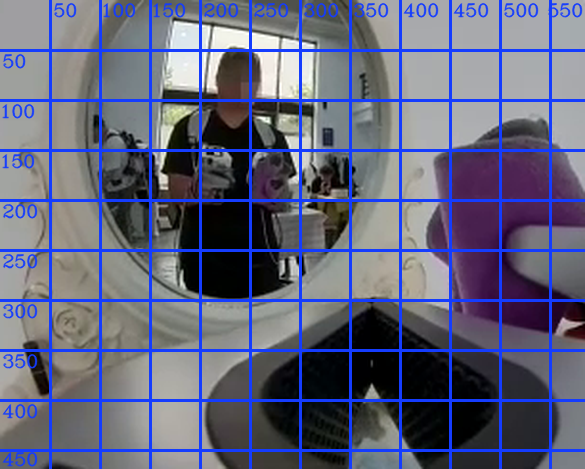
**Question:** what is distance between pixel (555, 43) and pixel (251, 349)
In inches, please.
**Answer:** My estimate is 47.0 inches.

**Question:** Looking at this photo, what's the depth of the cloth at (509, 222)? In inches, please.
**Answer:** About 4.4 inches.

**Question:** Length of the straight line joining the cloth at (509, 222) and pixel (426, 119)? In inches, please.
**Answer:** Estimated: 16.6 inches.

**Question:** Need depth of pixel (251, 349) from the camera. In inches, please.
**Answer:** 3.4 inches.

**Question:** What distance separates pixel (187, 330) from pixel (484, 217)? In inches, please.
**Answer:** I get 16.0 inches.

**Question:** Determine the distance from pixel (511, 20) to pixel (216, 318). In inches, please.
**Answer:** Best guess: 37.6 inches.

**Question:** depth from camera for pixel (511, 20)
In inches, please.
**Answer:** It's about 18.9 inches away.

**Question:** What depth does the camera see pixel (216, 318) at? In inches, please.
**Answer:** Approximately 16.9 inches.

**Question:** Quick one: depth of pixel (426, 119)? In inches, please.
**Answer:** 17.9 inches from the camera.

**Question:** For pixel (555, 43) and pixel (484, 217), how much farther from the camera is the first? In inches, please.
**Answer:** My estimate is 17.5 inches.

